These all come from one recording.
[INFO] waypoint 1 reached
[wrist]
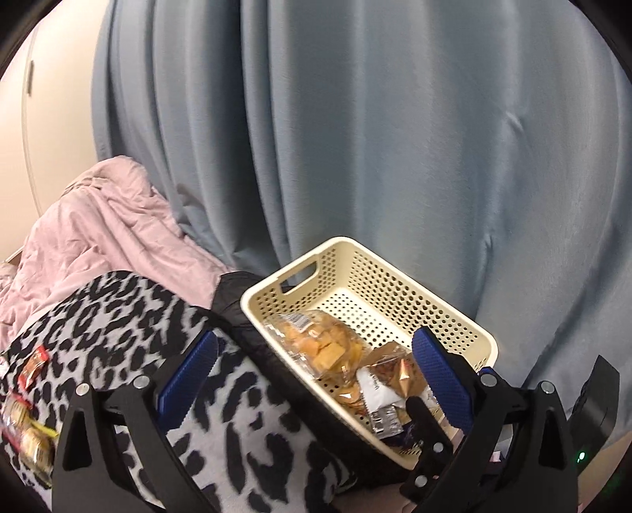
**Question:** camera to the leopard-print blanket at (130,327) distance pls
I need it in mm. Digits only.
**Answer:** 201

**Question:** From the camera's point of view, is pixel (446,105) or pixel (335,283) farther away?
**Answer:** pixel (335,283)

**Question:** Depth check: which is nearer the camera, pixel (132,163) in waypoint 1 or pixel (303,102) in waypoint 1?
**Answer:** pixel (303,102) in waypoint 1

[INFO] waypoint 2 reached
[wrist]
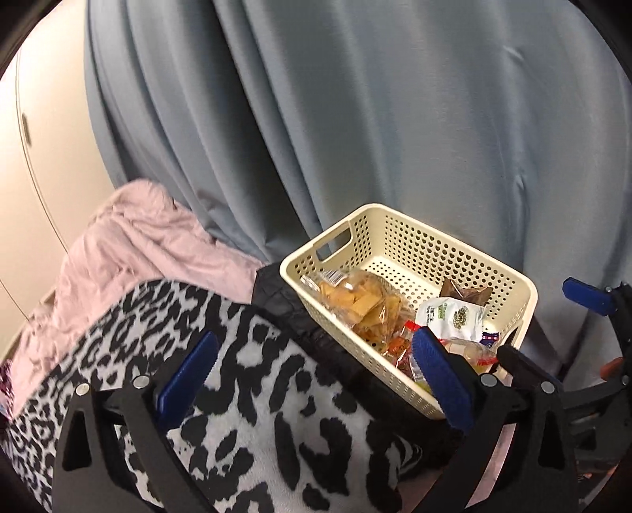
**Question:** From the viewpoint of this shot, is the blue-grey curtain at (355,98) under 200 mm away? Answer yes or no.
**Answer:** No.

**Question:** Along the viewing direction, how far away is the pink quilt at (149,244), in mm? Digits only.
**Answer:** 620

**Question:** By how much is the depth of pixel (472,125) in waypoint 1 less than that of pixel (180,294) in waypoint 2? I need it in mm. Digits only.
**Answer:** 81

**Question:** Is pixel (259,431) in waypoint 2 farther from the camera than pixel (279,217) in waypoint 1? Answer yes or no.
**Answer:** No.

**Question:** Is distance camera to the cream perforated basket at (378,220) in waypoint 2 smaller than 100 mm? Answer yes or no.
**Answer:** No.

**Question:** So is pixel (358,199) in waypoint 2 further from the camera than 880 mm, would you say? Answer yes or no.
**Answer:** No.

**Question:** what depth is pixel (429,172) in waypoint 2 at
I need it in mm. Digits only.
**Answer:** 252

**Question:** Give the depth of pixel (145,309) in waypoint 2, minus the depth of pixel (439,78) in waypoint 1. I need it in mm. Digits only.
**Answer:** 83

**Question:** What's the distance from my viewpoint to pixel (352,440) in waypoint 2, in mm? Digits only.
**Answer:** 128

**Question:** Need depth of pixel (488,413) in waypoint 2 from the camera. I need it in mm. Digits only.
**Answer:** 46

